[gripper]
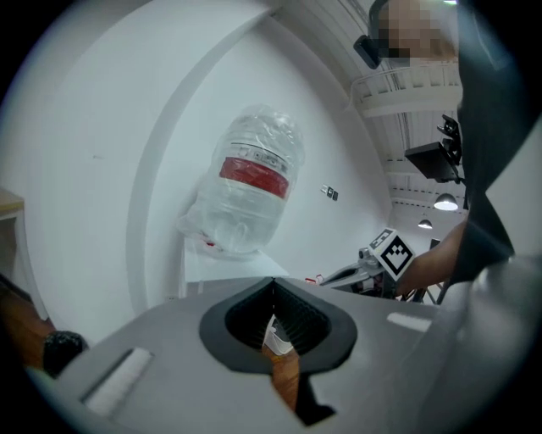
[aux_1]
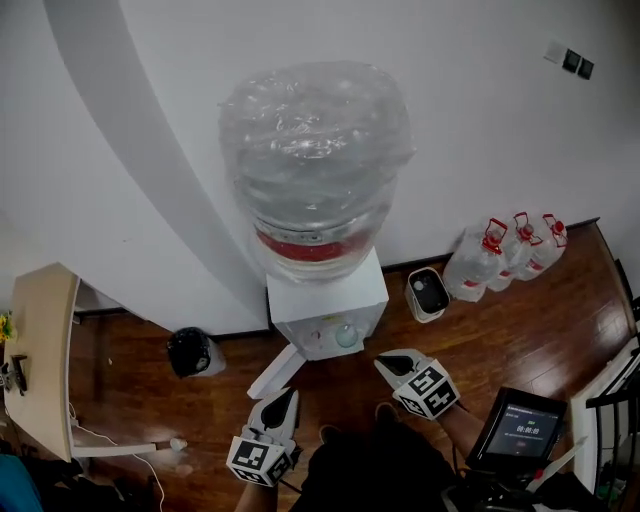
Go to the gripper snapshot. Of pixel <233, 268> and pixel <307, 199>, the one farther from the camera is pixel <307, 199>.
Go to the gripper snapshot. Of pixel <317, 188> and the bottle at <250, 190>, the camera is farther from pixel <317, 188>.
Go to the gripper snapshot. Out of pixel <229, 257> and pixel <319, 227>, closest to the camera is pixel <229, 257>.
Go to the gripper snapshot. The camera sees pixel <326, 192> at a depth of 49.1 inches.
